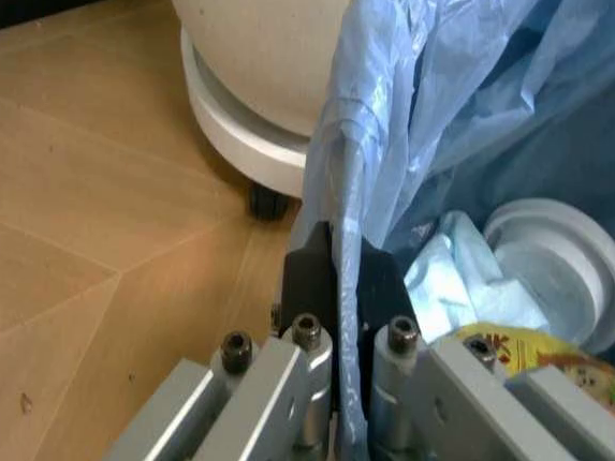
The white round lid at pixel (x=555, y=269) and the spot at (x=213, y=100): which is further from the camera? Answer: the spot at (x=213, y=100)
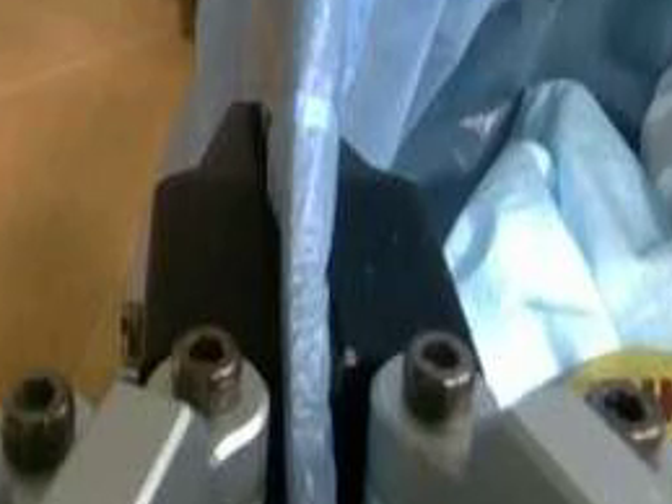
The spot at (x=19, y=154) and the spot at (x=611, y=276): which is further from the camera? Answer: the spot at (x=19, y=154)
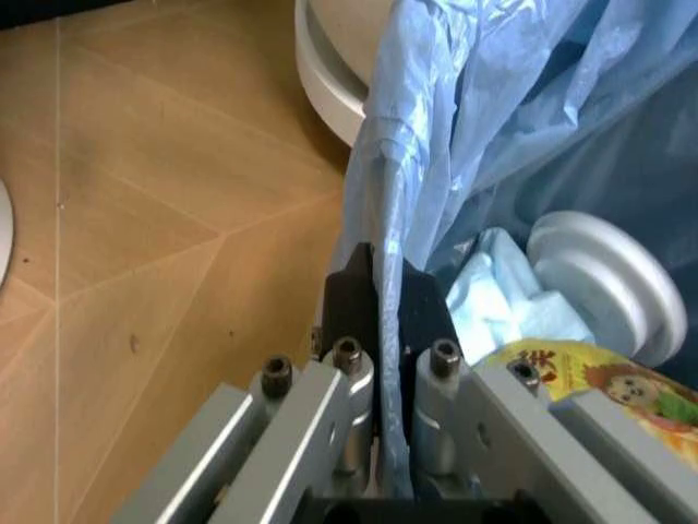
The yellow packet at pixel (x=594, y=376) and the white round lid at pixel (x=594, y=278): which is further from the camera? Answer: the white round lid
